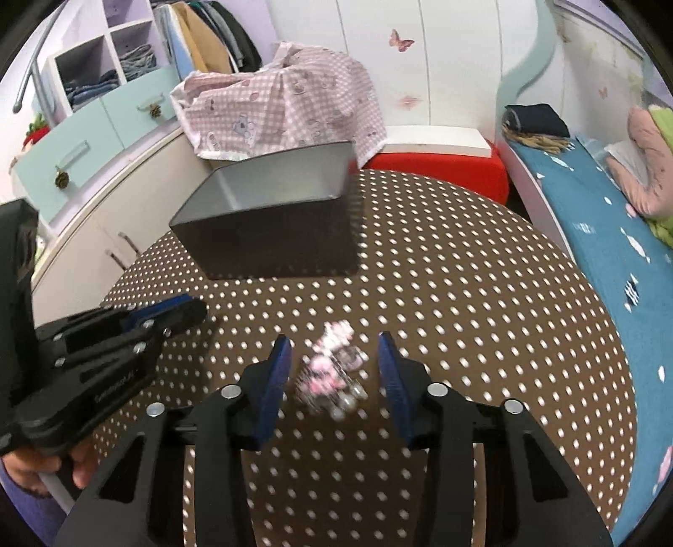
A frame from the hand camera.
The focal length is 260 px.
straight-line distance pixel 375,233 to pixel 317,323 (m):
0.095
estimated 3D distance, pixel 513,309 to pixel 399,408 (m):
0.121
depth of pixel 314,154 (m):
0.193
pixel 361,346 depth from viewpoint (m):
0.156
d(pixel 293,404, pixel 314,154) (m):
0.183
measured depth of pixel 293,404 (m):
0.140
nearer to lens (pixel 375,233 / pixel 317,323):
pixel 317,323
pixel 399,408 distance from viewpoint (m):
0.080
